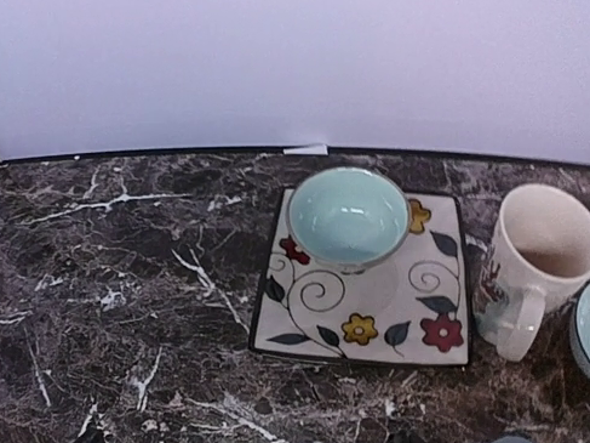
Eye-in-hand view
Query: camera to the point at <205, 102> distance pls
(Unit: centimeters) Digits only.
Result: 54.8
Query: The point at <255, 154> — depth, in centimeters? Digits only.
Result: 56.4
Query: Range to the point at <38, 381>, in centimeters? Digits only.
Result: 37.4
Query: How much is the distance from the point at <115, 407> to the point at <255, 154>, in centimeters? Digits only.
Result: 36.6
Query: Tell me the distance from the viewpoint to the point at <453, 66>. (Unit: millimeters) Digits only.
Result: 460
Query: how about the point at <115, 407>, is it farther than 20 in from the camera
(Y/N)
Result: N
